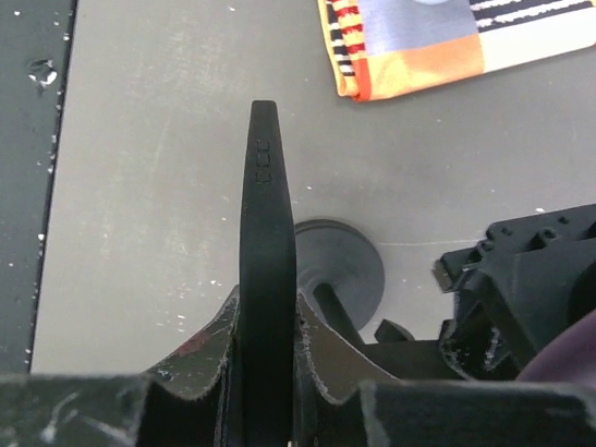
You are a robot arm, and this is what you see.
how far is pixel column 331, row 106 from pixel column 448, row 82 in real life
(Unit: cm) A rough figure will do.
Answer:
9 centimetres.
Pixel column 543, row 137 is less than 20 centimetres from camera, true? (Y/N)
Answer:
N.
camera to pixel column 448, row 82 distance pls
(Unit: cm) A rough figure will do.
Answer:
33 centimetres.
Report the depth value at pixel column 74, row 88. (Unit: cm) A rough figure will do.
Answer:
30 centimetres.
how far between pixel column 377, row 107 and pixel column 543, row 137
(Unit: cm) A rough figure will do.
Answer:
15 centimetres.
Calculate the distance from pixel column 109, row 305 to pixel column 74, row 88. (Unit: cm) A rough figure will do.
Answer:
17 centimetres.
Please tell me the depth of pixel column 331, row 106 as seen from the camera. (Unit: cm) A rough figure will do.
Answer:
33 centimetres.
What's the camera's distance to pixel column 109, row 305? (Unit: cm) A rough figure will do.
Answer:
35 centimetres.
